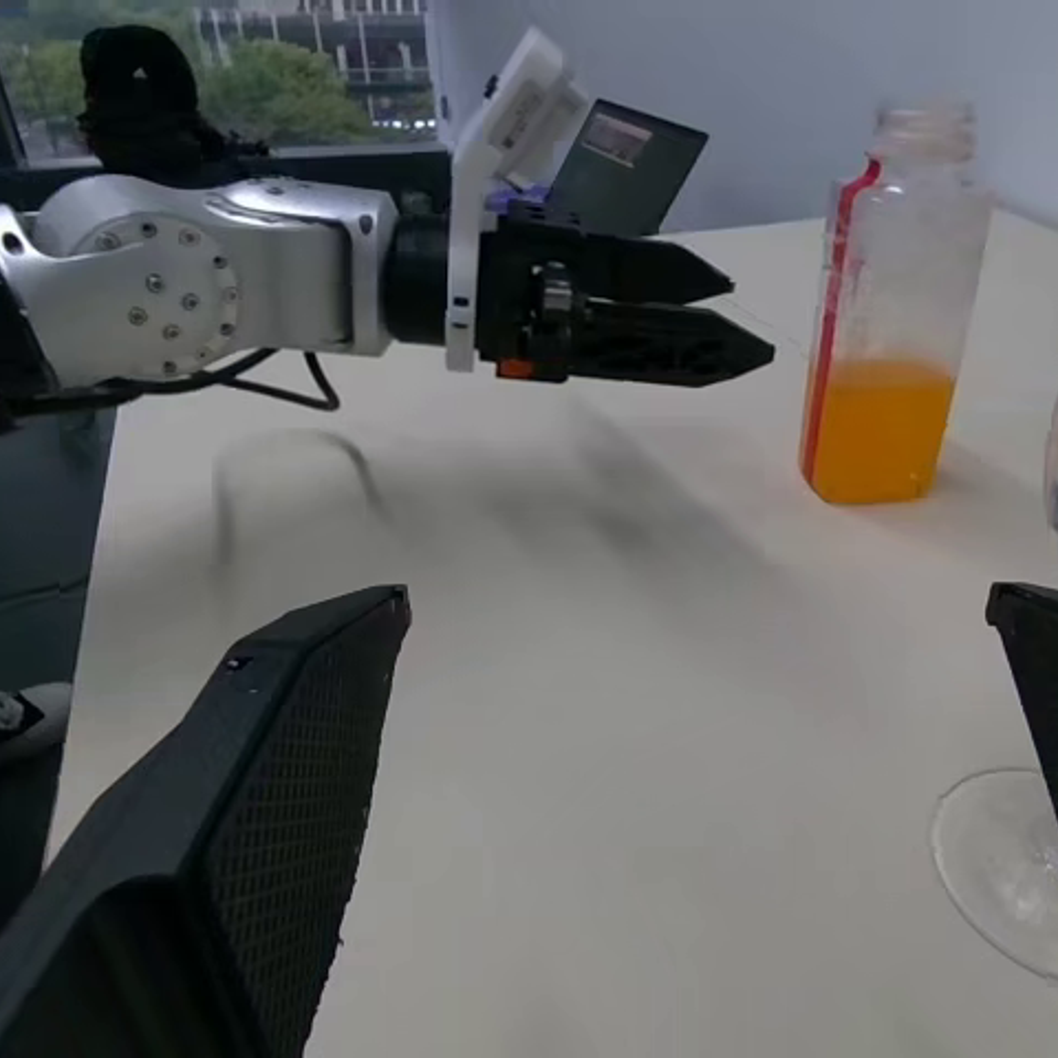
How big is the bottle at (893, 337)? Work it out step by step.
True span ~ 16.2 cm
Endpoints: (872, 500), (923, 109)
Span in pixels = sqrt((923 - 872)**2 + (500 - 109)**2) = 394 px
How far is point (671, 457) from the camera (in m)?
0.427
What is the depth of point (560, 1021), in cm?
20.1
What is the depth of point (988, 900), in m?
0.228
